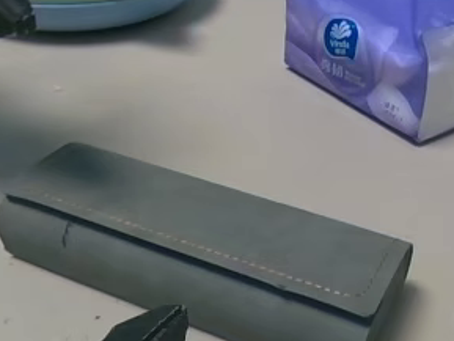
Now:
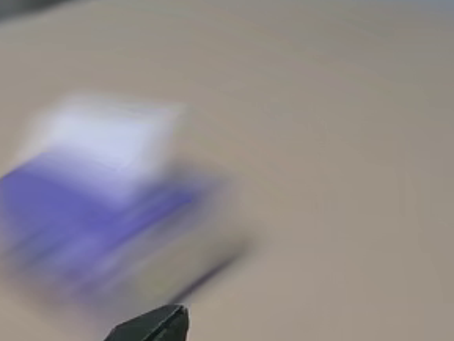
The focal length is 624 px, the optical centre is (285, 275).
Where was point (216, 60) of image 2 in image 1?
out of view
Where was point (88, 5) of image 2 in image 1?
out of view
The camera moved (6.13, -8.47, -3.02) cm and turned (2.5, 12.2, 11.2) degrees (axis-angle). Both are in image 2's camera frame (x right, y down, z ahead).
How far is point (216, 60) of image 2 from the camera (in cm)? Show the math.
Match in image 1: out of view, so can't triangulate
Depth: about 71.3 cm
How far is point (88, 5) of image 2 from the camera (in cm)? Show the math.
Match in image 1: out of view, so can't triangulate
Depth: about 87.0 cm
